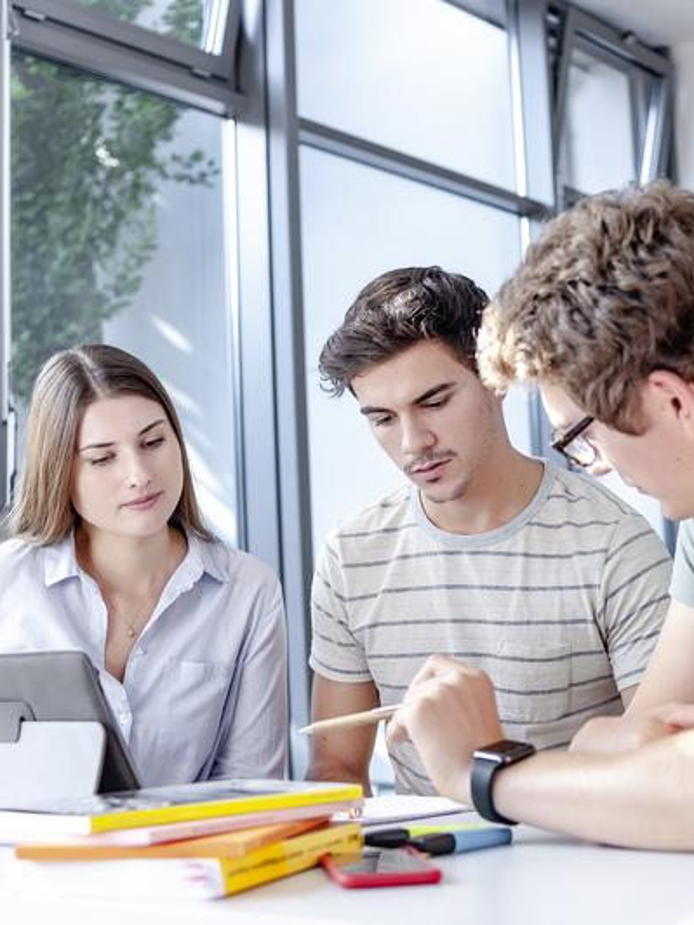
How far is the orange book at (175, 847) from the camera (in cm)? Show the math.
Endpoints: (17, 855), (330, 825)
True size ≈ 22.8 cm
Size in the image = sqrt((330 - 17)^2 + (855 - 825)^2) = 314 px
Focal length ≈ 1470 px
Distance from the camera = focal length * true size / size in the image = 1470 * 22.8 / 314 = 106.7 cm
